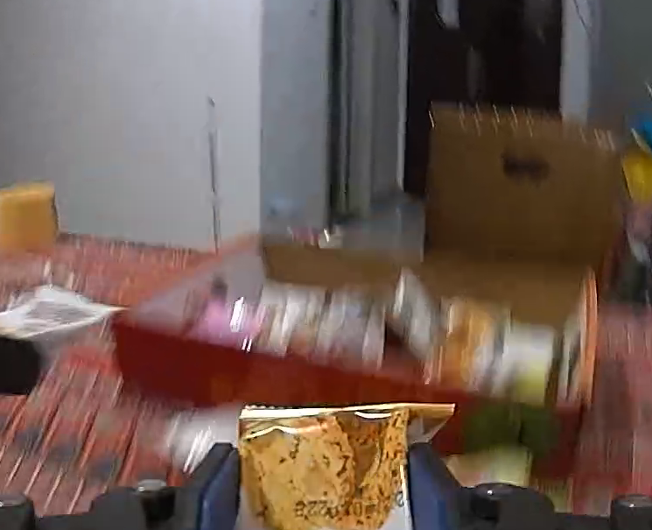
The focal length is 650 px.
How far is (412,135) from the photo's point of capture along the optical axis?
15.616 ft

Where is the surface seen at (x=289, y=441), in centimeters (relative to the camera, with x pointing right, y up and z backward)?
(-0.8, -3.8, -13.9)

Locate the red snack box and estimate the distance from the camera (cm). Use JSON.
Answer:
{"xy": [251, 375], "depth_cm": 41.8}

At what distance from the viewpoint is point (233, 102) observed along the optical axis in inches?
118.02

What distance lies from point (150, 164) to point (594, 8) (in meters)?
2.33

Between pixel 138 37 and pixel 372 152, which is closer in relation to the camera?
pixel 138 37

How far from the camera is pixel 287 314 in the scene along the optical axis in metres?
0.59

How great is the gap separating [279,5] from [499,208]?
216.0 centimetres

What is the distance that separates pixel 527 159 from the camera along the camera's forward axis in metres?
1.24

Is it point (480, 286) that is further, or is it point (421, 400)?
point (480, 286)

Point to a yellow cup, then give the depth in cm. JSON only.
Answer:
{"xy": [25, 217], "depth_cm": 85.8}

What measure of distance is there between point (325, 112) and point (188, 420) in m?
3.46

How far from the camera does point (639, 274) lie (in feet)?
7.48

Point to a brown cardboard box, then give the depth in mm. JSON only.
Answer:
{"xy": [522, 182], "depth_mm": 1238}

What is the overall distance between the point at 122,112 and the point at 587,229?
2.68 m

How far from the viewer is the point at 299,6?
3201mm

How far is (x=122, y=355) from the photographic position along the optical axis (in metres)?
0.46

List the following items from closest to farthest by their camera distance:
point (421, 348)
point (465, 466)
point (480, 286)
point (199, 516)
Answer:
point (199, 516), point (465, 466), point (421, 348), point (480, 286)

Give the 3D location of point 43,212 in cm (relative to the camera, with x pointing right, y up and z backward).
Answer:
(-40.6, 8.0, -87.5)

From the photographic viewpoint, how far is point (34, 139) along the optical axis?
138.59 inches
